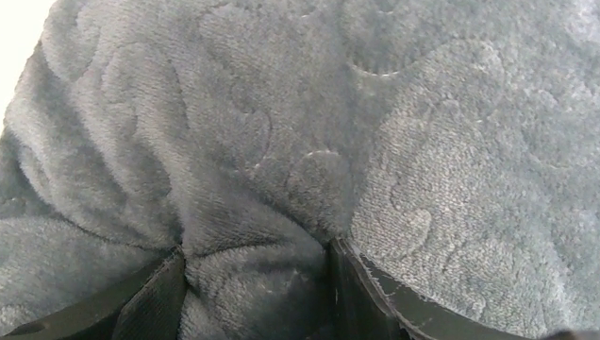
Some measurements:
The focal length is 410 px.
If I'm looking through this camera, how far away is the embossed plush at (355, 91)? Give it in centimetres.
Answer:
Around 14.0 cm.
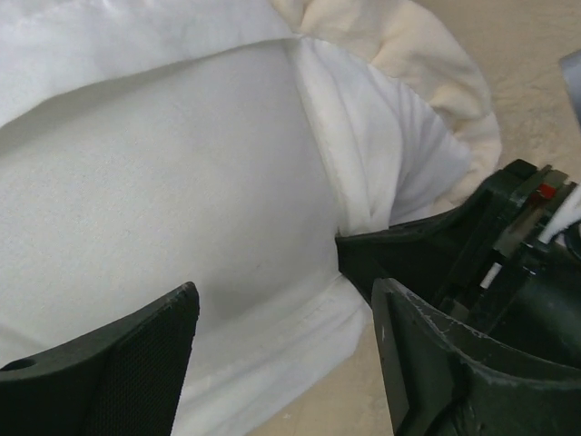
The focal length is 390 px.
If I'm looking through this camera, how far away is the surface at (221, 286)? Give it in centimetres.
Answer:
Around 19.0 cm.
